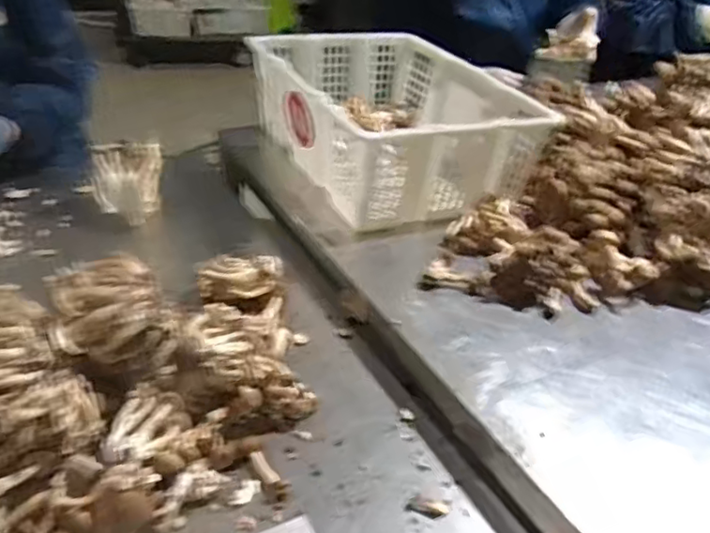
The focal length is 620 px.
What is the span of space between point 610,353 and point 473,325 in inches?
6.55

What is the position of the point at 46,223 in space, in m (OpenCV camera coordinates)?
(-0.476, -0.066, 0.953)

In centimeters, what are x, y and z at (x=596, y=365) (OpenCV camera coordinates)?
(28.3, 11.6, 72.6)

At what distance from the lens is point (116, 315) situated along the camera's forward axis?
52.1cm

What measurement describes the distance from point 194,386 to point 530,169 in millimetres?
619

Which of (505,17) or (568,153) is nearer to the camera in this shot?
(568,153)

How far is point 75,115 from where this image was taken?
1.063 meters

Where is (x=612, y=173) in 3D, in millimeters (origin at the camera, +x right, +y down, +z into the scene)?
(372, -135, 894)

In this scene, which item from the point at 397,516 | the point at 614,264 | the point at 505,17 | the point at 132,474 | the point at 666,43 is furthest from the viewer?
the point at 666,43

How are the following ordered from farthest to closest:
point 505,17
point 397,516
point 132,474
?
point 505,17 → point 397,516 → point 132,474

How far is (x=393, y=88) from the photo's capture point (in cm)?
122.4

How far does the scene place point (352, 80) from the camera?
3.951ft

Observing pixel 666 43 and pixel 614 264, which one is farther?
pixel 666 43

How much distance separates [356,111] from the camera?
114.9 centimetres

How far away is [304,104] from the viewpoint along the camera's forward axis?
0.950 meters

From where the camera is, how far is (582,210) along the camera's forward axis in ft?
2.917

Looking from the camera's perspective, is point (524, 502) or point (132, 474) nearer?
point (132, 474)

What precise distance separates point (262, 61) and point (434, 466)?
76.7cm

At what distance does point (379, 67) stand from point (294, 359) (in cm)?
69.7

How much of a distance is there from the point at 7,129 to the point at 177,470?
0.647 meters

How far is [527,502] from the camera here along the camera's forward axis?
0.596 m

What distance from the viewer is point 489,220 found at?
0.914 meters
